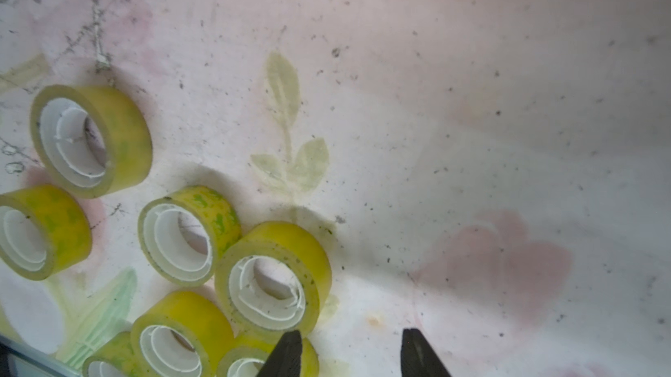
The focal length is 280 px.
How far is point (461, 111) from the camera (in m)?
0.096
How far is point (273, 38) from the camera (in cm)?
10.3
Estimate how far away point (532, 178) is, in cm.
9.7
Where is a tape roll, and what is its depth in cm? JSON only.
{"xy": [89, 176], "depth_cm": 12.6}
